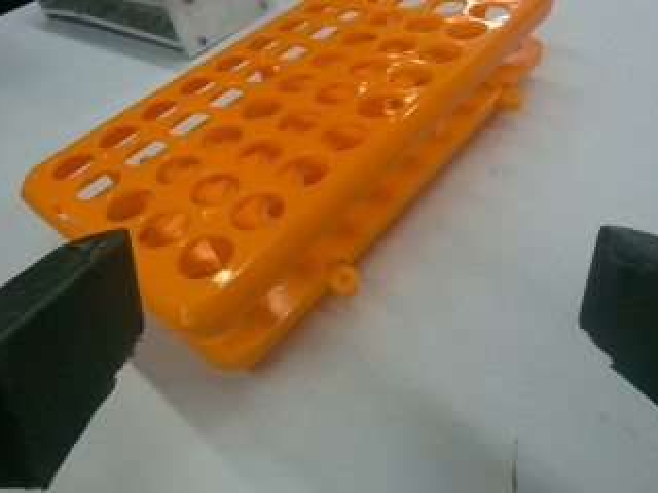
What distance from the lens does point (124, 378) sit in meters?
0.170

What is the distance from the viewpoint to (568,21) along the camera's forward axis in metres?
0.292

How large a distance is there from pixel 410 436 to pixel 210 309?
7.4 centimetres

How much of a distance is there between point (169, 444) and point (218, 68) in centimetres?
17.2

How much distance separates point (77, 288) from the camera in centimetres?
6.8

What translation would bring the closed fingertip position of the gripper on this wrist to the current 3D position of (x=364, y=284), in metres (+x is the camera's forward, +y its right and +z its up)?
(0.070, 0.006, -0.009)

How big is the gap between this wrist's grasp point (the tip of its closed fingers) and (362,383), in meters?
0.059

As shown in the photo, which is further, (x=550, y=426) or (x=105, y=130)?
(x=105, y=130)

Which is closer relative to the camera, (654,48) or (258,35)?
(258,35)

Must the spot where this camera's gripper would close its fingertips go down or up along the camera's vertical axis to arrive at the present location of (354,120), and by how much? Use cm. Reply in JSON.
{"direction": "up", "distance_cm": 5.5}

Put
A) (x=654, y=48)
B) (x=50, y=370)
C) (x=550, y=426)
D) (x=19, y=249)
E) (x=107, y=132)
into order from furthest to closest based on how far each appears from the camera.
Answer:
(x=654, y=48), (x=19, y=249), (x=107, y=132), (x=550, y=426), (x=50, y=370)

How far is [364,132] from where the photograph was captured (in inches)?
6.56

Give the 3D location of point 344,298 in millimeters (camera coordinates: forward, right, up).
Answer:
(179, 6, -21)

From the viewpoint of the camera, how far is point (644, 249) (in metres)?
0.071

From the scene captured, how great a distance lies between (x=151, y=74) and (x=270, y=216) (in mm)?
252

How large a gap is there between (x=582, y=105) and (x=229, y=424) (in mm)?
232

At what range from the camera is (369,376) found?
0.513 feet

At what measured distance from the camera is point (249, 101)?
0.192m

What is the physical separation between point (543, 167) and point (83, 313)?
8.02 inches

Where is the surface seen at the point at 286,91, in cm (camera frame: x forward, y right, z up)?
(20.2, -1.9, 7.0)

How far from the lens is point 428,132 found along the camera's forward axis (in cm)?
17.8

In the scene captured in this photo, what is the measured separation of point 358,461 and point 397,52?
0.563 ft

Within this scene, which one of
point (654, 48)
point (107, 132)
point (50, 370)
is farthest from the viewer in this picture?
point (654, 48)

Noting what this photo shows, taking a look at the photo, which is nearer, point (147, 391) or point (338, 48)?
point (147, 391)

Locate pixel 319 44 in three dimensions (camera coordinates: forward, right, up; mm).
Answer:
(218, -5, 99)

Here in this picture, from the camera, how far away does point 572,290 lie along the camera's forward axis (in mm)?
167

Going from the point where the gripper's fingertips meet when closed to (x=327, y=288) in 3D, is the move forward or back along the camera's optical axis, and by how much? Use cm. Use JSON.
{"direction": "forward", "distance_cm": 5.4}
